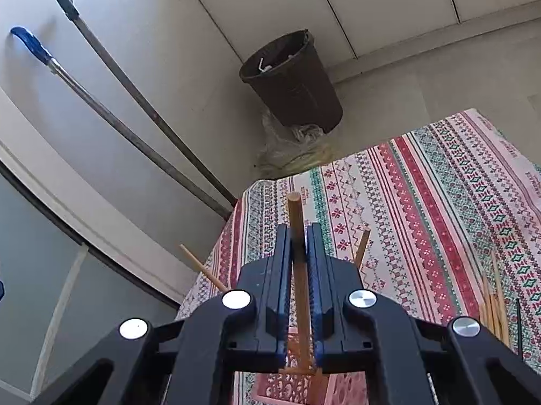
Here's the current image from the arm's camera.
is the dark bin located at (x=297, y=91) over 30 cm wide No
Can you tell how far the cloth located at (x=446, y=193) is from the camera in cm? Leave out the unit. 40.2
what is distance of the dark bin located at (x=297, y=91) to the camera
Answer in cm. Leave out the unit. 97.3
